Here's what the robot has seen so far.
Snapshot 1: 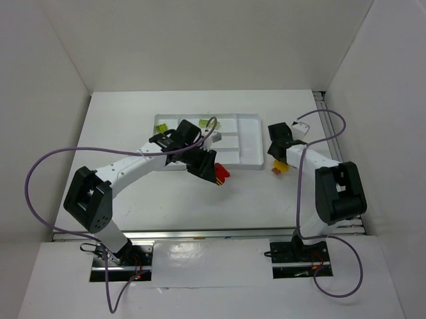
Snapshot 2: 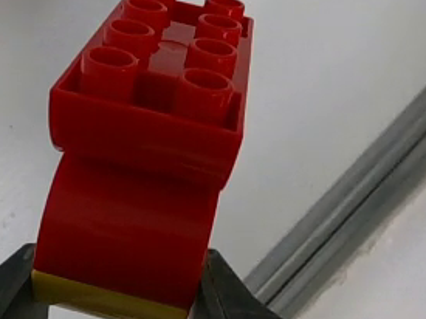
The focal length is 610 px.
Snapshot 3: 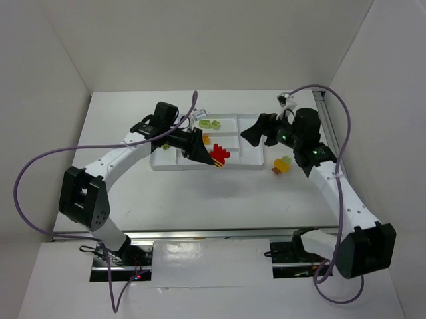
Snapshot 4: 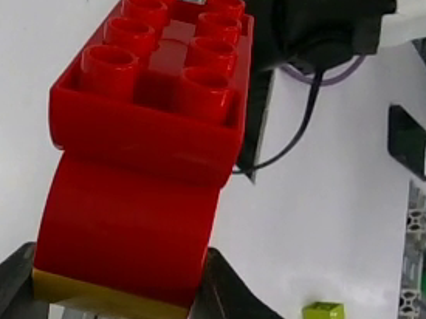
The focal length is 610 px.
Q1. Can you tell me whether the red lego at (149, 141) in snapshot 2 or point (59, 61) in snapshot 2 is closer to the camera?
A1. Closer: the red lego at (149, 141) in snapshot 2

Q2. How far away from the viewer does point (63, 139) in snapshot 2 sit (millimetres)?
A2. I'd say 108 mm.

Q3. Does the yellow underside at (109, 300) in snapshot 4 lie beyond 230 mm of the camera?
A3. nope

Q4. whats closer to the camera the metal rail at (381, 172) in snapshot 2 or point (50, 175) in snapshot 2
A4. Looks like point (50, 175) in snapshot 2.

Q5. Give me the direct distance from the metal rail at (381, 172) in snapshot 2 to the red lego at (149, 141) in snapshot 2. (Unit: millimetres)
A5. Looks like 266 mm.

